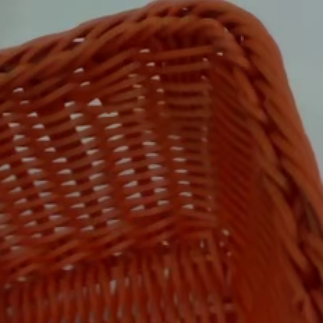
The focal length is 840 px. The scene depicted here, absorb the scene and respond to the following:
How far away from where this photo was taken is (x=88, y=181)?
0.367 m

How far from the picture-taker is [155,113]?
351 mm

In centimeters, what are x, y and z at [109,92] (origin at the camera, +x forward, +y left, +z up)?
(33.7, 2.1, 2.8)

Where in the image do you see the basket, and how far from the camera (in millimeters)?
(85, 197), 372 millimeters

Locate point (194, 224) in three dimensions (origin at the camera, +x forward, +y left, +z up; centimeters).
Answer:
(39.3, -1.5, -2.9)

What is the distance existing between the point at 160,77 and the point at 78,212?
0.253ft

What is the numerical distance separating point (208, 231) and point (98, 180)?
6.1cm

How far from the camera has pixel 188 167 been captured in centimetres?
37.1

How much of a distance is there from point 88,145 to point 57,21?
0.196 metres

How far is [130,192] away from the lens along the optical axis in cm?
37.8

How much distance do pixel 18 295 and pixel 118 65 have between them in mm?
119

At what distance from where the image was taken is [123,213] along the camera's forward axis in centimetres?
38.5

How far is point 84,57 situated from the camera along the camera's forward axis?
323 millimetres

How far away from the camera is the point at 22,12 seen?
529mm

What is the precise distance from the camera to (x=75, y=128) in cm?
34.4
